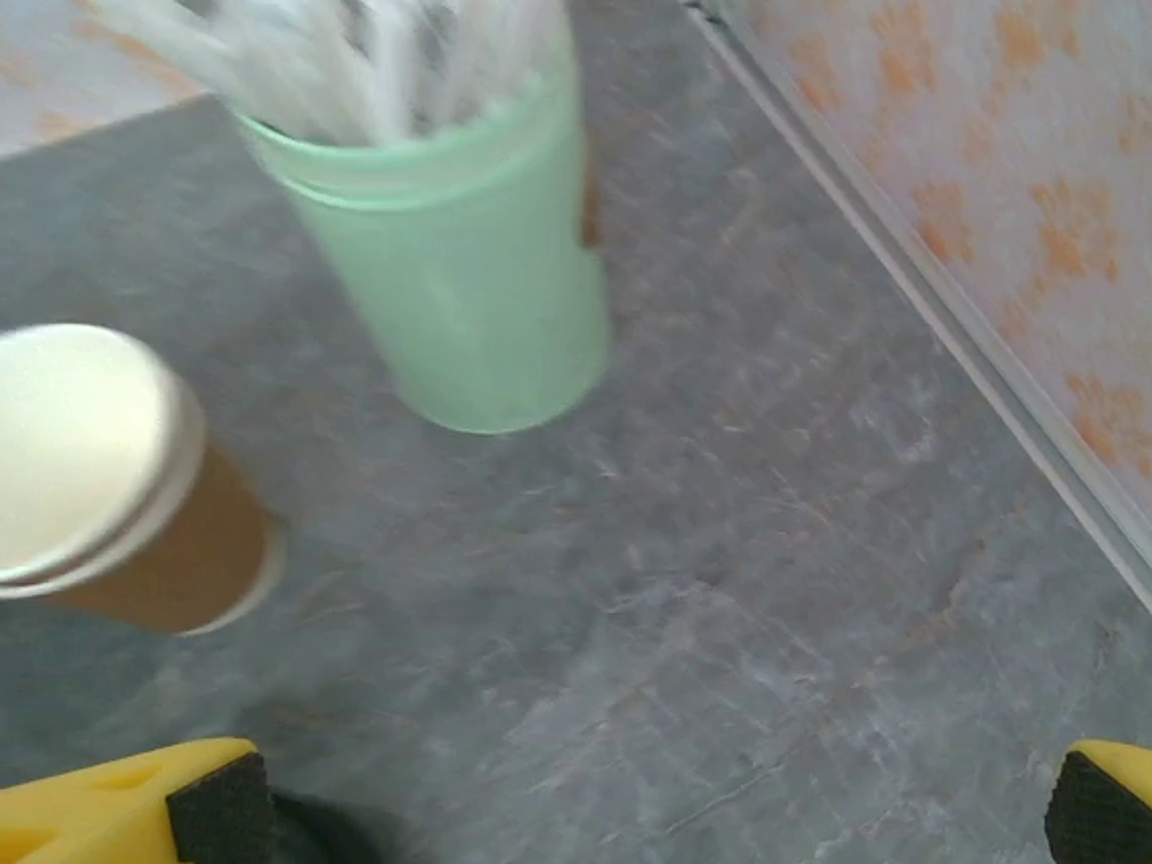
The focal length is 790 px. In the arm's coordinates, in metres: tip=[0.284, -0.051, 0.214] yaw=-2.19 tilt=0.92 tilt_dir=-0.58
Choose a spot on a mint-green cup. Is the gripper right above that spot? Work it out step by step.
Mint-green cup: pixel (456, 241)
Where the gripper would land: (691, 843)
Error right in the image ≈ -0.069 m
Error up in the image ≈ 0.169 m
Image right, in the arm's axes = (cos(yaw), sin(yaw)) = (cos(-2.19), sin(-2.19)) = (-0.580, -0.814)
Image up, in the arm's axes = (-sin(yaw), cos(yaw)) = (0.814, -0.580)
Move = error right × image right + error up × image up = -0.069 × (-0.580, -0.814) + 0.169 × (0.814, -0.580) = (0.178, -0.042) m
Goal = tip + move = (0.284, -0.051) + (0.178, -0.042) = (0.462, -0.093) m
Length of the move = √(0.178² + (-0.042)²) = 0.183 m
Lined up (within 0.02 m)? 0.183 ≥ 0.02, so no
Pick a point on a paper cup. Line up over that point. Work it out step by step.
Paper cup: pixel (132, 525)
Where the gripper would land: (691, 843)
Error right in the image ≈ -0.162 m
Error up in the image ≈ 0.082 m
Image right, in the arm's axes = (cos(yaw), sin(yaw)) = (cos(-2.19), sin(-2.19)) = (-0.580, -0.814)
Image up, in the arm's axes = (-sin(yaw), cos(yaw)) = (0.814, -0.580)
Move = error right × image right + error up × image up = -0.162 × (-0.580, -0.814) + 0.082 × (0.814, -0.580) = (0.161, 0.084) m
Goal = tip + move = (0.284, -0.051) + (0.161, 0.084) = (0.445, 0.033) m
Length of the move = √(0.161² + 0.084²) = 0.182 m
Lined up before the move (within 0.02 m)? 0.182 ≥ 0.02, so no
